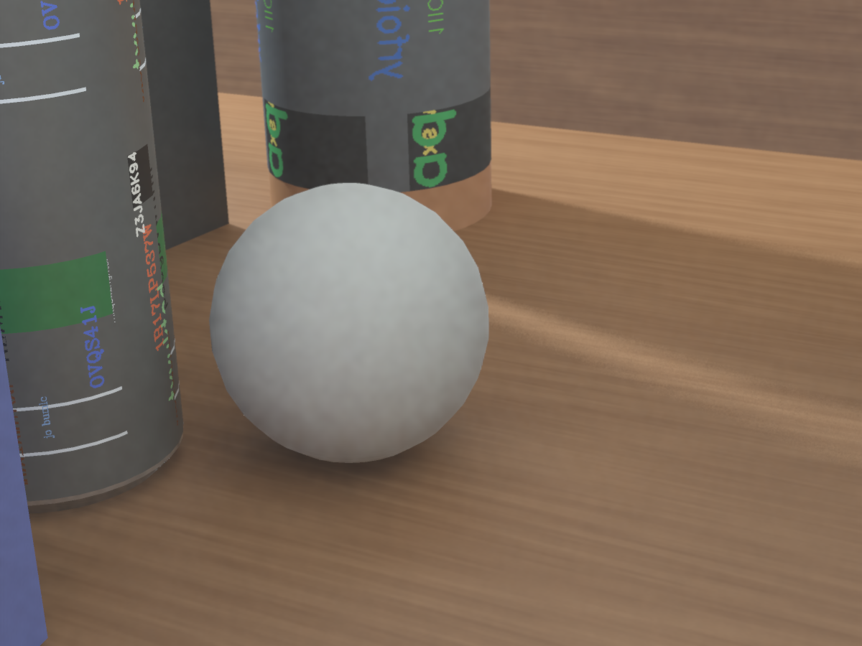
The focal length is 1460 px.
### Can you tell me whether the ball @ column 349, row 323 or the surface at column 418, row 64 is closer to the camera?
The ball @ column 349, row 323

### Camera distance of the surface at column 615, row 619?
24.8 cm

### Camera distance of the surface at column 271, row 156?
44.1 cm

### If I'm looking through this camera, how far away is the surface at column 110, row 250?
27.1 cm

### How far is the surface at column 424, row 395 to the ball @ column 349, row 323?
2.1 cm

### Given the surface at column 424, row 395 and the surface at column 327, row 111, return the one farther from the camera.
The surface at column 327, row 111

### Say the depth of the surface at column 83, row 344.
27.3 cm

